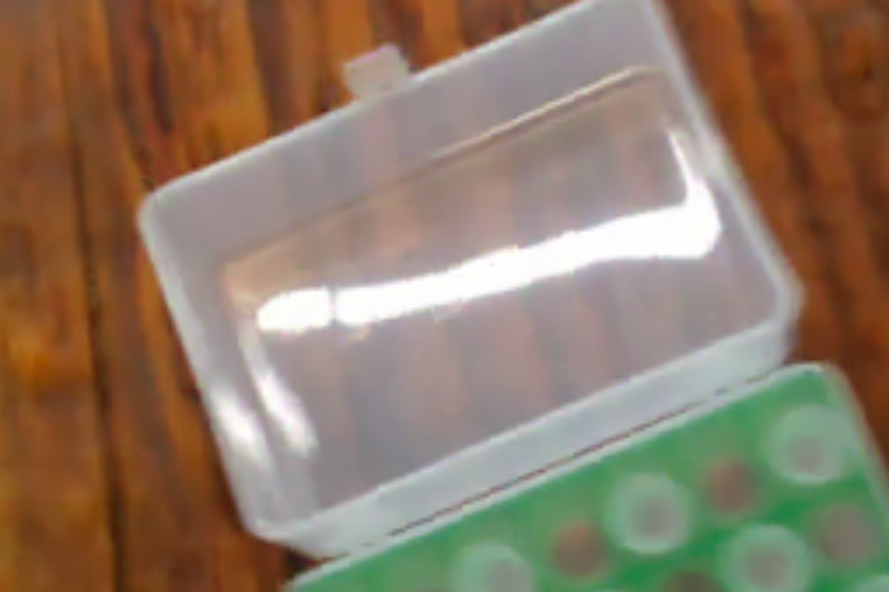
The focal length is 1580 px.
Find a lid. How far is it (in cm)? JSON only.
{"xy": [470, 274], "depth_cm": 44.1}
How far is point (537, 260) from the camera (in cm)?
44.0
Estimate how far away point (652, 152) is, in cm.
43.8
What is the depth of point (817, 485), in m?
0.297
